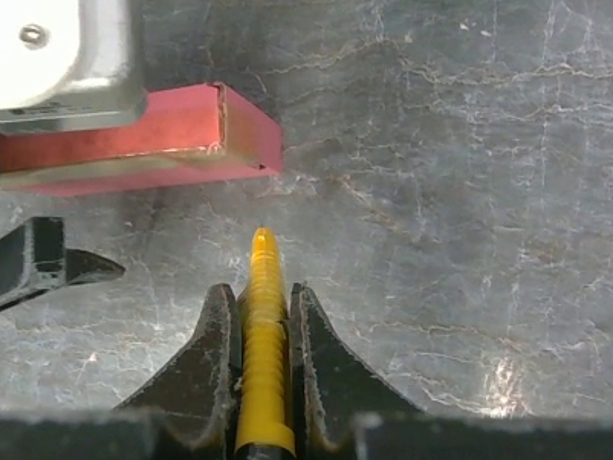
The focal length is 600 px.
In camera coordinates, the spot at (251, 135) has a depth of 9.8 in.
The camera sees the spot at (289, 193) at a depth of 11.6 in.
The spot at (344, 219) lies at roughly 11.3 in from the camera.
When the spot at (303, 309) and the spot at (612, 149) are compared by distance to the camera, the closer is the spot at (303, 309).
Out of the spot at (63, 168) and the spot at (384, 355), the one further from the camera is the spot at (384, 355).
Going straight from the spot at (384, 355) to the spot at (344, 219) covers 2.6 in.
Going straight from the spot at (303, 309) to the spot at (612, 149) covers 7.8 in.
